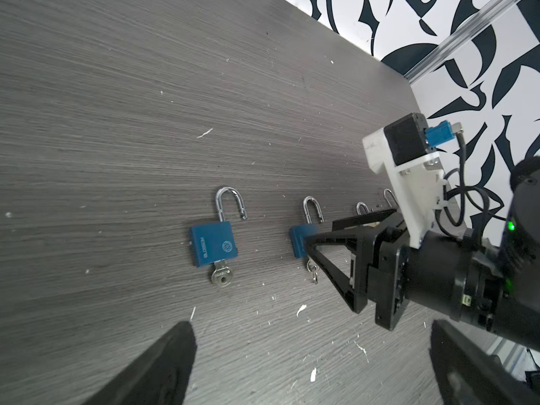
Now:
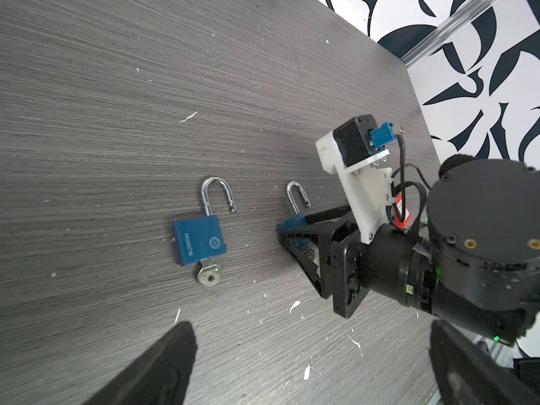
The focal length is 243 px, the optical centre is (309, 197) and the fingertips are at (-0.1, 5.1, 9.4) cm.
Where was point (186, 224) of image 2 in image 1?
[202, 229]
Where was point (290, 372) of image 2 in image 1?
[297, 373]
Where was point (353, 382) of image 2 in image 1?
[360, 387]
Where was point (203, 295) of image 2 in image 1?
[216, 295]
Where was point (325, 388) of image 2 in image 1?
[331, 392]
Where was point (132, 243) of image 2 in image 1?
[154, 245]
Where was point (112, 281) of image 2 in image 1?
[137, 279]
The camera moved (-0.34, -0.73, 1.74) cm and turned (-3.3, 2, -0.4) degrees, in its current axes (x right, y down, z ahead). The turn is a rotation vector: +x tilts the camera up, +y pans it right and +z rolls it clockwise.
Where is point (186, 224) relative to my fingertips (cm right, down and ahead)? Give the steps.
Match in image 1: (202, 229)
Lens distortion: small
Corrected for the turn = (202, 229) rotated by (3.3, -2, 0.4) degrees = (192, 214)
Shift in y = 214 − 224 = -10 px
Pixels from centre = 214 − 197 = 17 px
Depth = (focal length × move down − pixels from centre × move ahead) / shift = (243 × (-0.73) − 17 × 1.74) / (-10) = (-177.39 − 29.58) / (-10) = -206.97 / (-10) = 20.7 cm
Right of the camera = (x − centre x) × depth / focal length = (186 − 309) × 20.7 / 243 = -10.5 cm
Down from the camera = (y − centre y) × depth / focal length = (224 − 197) × 20.7 / 243 = 2.3 cm
Offset = (right, down, depth) − fingertips = (-10.5, 2.3, 20.7) − (-0.1, 5.1, 9.4) = (-10.4, -2.8, 11.3) cm
Between the fingers? no
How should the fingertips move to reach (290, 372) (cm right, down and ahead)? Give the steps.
Match in image 1: (297, 373)
Lens distortion: small
Corrected for the turn = (297, 373) rotated by (3.3, -2, 0.4) degrees = (288, 353)
Shift in y = 353 − 372 = -19 px
Pixels from centre = 353 − 197 = 156 px
Depth = (focal length × move down − pixels from centre × move ahead) / shift = (243 × (-0.73) − 156 × 1.74) / (-19) = (-177.39 − 271.44) / (-19) = -448.83 / (-19) = 23.6 cm
Right of the camera ≈ -1.9 cm
Down from the camera ≈ 15.9 cm
Offset = (right, down, depth) − fingertips = (-1.9, 15.9, 23.6) − (-0.1, 5.1, 9.4) = (-1.8, 10.8, 14.2) cm
Between the fingers? no
